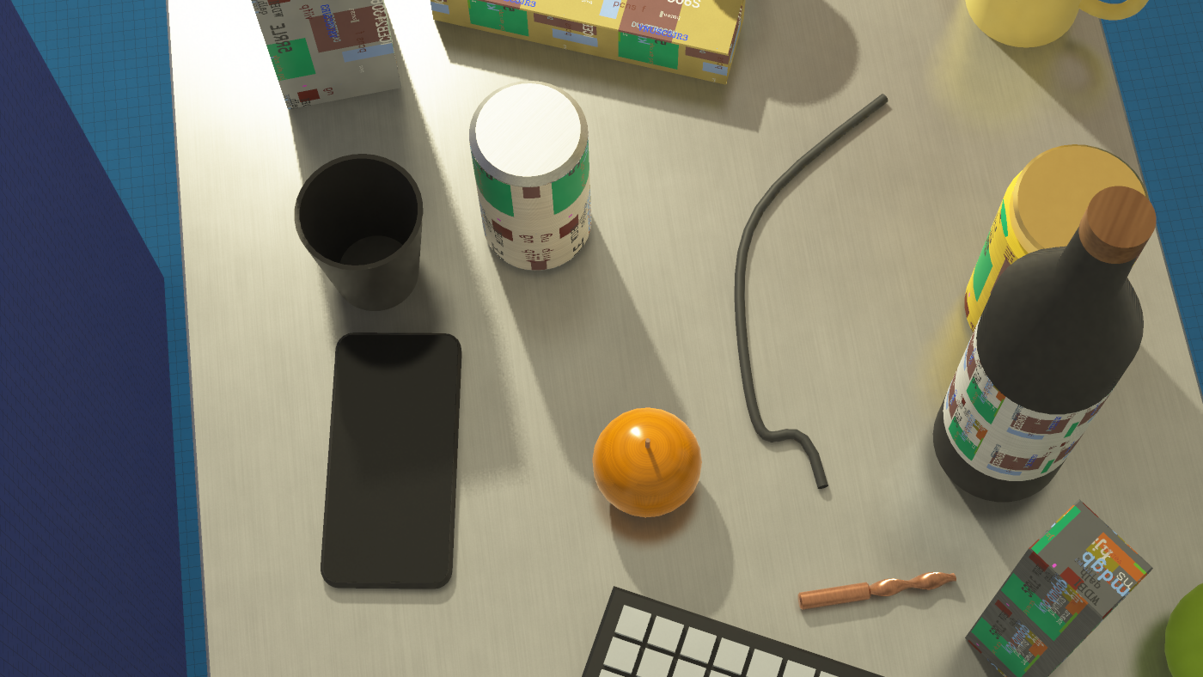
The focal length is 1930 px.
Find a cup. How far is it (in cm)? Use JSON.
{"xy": [363, 228], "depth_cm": 116.4}
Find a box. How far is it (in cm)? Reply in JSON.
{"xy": [1057, 595], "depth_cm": 92.1}
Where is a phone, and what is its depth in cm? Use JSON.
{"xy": [392, 461], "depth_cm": 111.4}
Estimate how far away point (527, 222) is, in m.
1.10
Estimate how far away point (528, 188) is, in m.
1.06
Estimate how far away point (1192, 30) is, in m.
2.08
